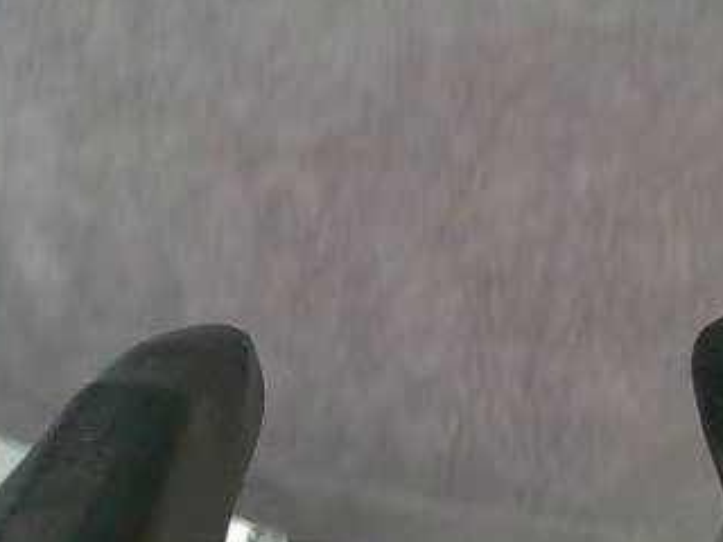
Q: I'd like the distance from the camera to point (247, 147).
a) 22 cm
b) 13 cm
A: a
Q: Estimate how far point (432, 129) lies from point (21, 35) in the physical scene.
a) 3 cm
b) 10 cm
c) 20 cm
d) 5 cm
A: b
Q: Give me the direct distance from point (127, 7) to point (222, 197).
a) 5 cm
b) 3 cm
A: a
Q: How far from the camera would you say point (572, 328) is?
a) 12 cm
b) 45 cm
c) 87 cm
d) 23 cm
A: d
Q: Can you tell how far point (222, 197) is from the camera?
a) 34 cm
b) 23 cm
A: b
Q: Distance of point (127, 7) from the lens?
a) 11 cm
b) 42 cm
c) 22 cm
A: c
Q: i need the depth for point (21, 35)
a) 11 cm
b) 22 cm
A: b
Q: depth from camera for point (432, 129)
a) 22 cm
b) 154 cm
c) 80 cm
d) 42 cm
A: a
